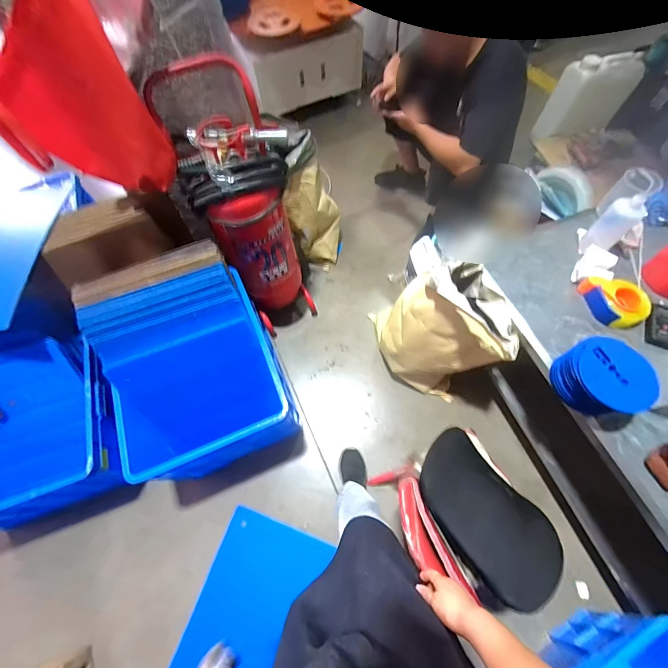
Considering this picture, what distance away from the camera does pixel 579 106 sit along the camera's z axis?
5.373ft

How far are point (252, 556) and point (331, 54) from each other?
8.384 ft

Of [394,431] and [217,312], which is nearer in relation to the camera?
[217,312]

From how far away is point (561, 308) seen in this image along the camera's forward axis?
3.212 ft

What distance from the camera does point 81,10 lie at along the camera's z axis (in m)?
0.612

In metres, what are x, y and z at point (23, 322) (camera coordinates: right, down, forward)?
(-0.915, -0.035, 0.922)

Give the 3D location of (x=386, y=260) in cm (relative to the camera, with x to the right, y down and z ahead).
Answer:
(27.2, -38.1, 162.0)

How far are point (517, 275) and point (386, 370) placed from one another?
0.609 meters

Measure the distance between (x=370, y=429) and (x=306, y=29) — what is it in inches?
82.50

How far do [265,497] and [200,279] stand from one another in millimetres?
832

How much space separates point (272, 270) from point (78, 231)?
1.927 feet

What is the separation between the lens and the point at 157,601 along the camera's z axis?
43.10 inches

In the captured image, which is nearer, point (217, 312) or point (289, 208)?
point (217, 312)

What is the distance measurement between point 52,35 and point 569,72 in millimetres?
2149

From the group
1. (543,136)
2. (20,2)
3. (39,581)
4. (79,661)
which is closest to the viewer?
(20,2)

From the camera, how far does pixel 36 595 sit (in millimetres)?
1205

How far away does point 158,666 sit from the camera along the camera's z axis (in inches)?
39.88

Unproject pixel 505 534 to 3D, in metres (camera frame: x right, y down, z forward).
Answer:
(0.415, 0.486, 0.759)

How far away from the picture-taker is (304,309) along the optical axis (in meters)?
1.459

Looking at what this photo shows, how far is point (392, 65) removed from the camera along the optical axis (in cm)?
132.2

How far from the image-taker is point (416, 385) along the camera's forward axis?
128.4 centimetres

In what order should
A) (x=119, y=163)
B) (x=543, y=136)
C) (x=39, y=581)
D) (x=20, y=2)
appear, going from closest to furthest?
(x=20, y=2), (x=119, y=163), (x=39, y=581), (x=543, y=136)
